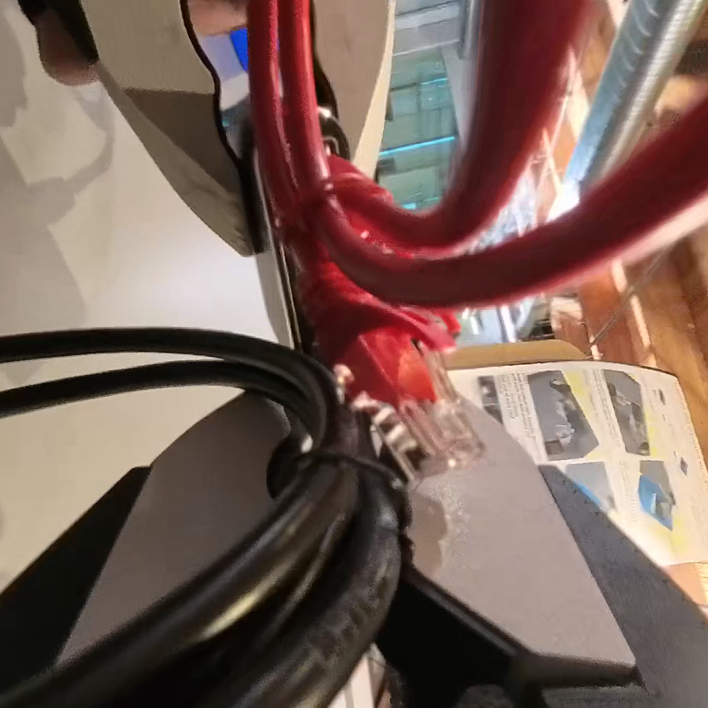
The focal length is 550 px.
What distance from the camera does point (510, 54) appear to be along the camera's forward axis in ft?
0.163

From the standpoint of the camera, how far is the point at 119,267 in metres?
0.239

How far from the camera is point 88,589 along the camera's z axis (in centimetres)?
7.0

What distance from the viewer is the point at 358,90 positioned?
0.488 feet

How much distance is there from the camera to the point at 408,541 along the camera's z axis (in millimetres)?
75

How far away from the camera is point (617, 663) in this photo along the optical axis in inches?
2.39

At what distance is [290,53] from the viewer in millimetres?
111

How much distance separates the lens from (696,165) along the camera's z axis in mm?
40
